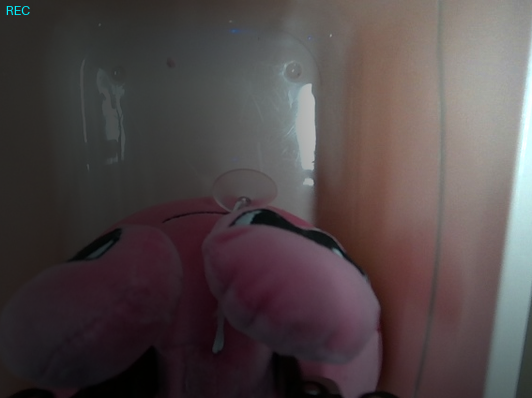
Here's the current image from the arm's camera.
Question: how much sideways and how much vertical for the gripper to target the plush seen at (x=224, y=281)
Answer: 0.4 cm right and 4.7 cm up

